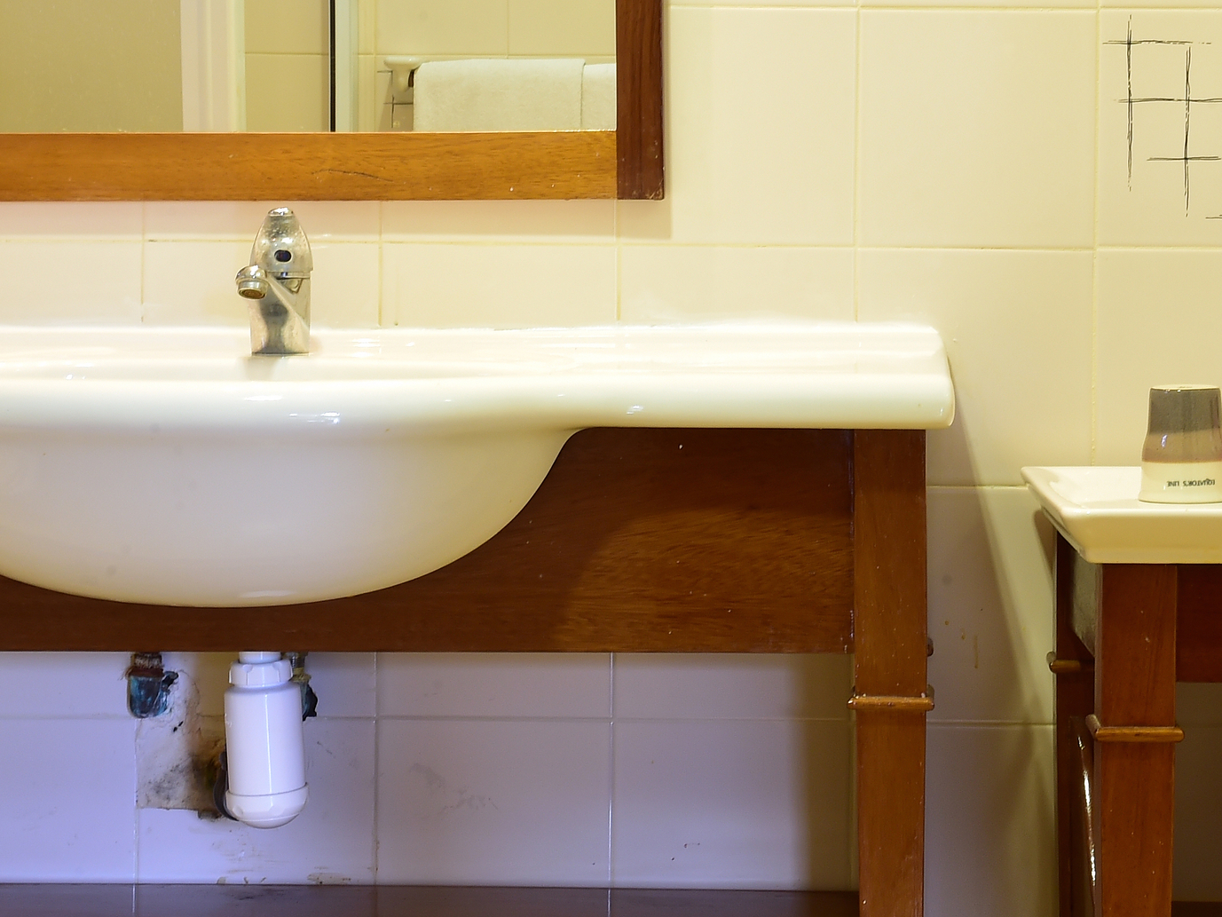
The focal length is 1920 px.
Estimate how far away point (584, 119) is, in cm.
166.3
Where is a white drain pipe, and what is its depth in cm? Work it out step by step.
Location: (264, 743)
Edges: (258, 652), (267, 826)
Size in pixels = √((267 - 258)² + (826 - 652)²) = 174 px
Real size ≈ 14.0 cm
Depth = focal length × real size / size in pixels = 1920 × 14.0 / 174 = 154.5 cm
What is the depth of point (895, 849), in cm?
136.7
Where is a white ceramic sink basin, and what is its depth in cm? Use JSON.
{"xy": [240, 434], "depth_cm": 121.2}
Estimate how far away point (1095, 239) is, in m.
1.678
